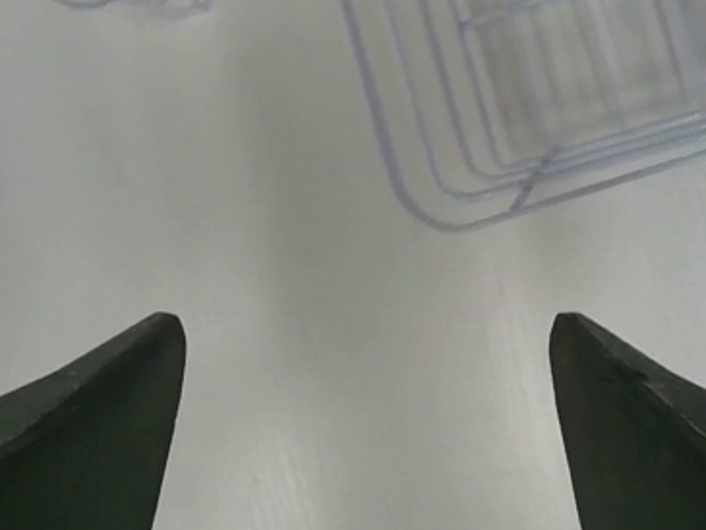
Operator: The spot at pixel column 153, row 472 or the spot at pixel column 20, row 503, farther from camera?
Robot: the spot at pixel column 153, row 472
Operator: The spot at pixel column 559, row 281 or the spot at pixel column 20, row 322, farther from camera?
Robot: the spot at pixel column 20, row 322
Operator: The spot at pixel column 12, row 196 or the spot at pixel column 542, row 233, farther from camera?
Robot: the spot at pixel column 12, row 196
Operator: What's the depth to the spot at pixel column 134, row 217? A rough figure will do.
Robot: 395 mm
Operator: Checking: how far is the spot at pixel column 559, row 281 from the spot at pixel column 153, row 472? A rough figure will do.
Robot: 230 mm
Operator: Q: distance between the spot at pixel column 542, row 233 and the spot at pixel column 20, row 322? A rough figure will do.
Robot: 290 mm
Operator: How far is the spot at pixel column 20, row 503 located from the spot at pixel column 134, row 217? A rough figure will do.
Robot: 324 mm
